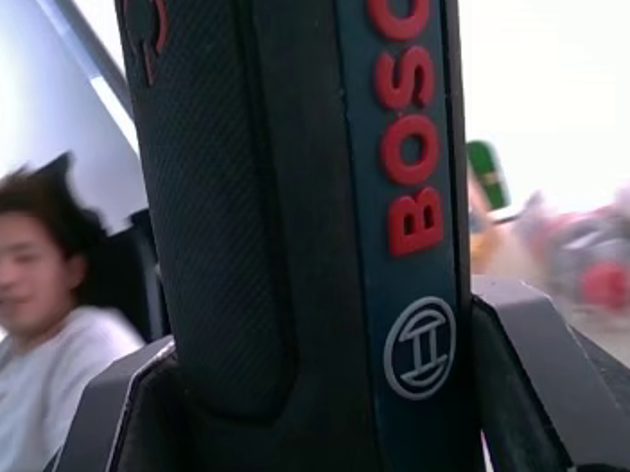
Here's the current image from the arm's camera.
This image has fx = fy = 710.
> Checking: how far is the point at [539, 462] from my camera right now? Measure in cm.
6.2 centimeters
> How far from the camera would you say the point at [228, 149] is? Measure in cm.
6.5 centimeters
> Quick check: how far is the point at [539, 462] from the point at [408, 354]? Measure in cm.
1.6 centimeters
> How far away does the point at [309, 282] sit from the point where this was shot? Measure in cm.
6.6 centimeters
